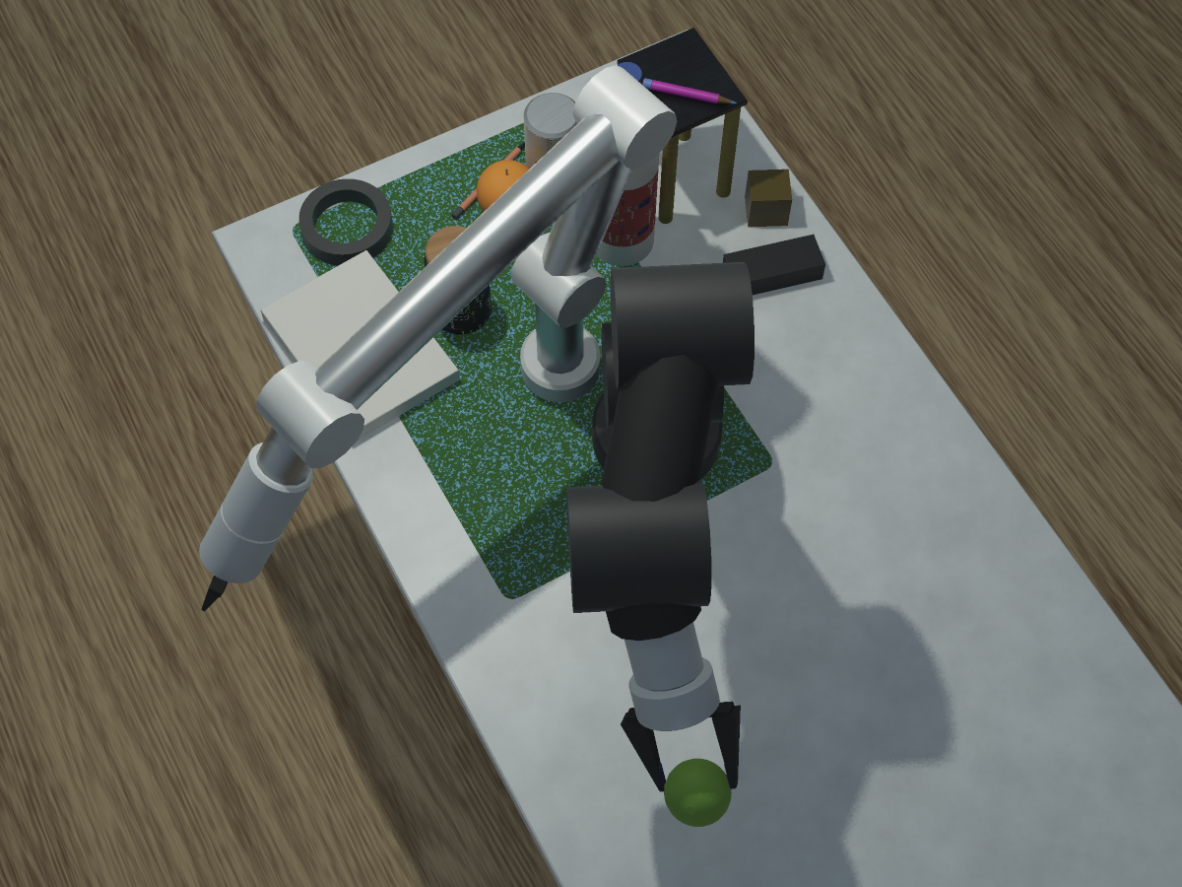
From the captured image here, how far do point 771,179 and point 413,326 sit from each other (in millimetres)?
615

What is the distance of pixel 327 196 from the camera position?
6.881ft

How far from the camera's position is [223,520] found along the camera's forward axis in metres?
1.695

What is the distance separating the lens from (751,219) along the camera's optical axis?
2091mm

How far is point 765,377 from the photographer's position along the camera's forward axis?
2009 millimetres

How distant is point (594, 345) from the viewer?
78.22 inches

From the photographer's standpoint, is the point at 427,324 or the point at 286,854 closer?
the point at 427,324

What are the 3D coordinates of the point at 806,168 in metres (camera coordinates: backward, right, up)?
(-3.148, 0.382, 0.488)

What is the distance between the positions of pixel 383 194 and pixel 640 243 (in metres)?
0.312

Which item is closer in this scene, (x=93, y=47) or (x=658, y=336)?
(x=658, y=336)

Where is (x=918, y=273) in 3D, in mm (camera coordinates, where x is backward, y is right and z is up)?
(-3045, 562, 292)

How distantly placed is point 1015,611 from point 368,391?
0.734 m

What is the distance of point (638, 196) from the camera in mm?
1961

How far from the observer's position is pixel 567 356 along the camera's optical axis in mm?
1939

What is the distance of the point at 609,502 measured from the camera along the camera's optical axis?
1513mm

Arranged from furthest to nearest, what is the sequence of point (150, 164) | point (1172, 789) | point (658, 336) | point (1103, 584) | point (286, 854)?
point (150, 164)
point (1103, 584)
point (286, 854)
point (1172, 789)
point (658, 336)

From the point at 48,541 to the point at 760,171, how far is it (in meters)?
1.367

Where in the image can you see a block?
(781,263)
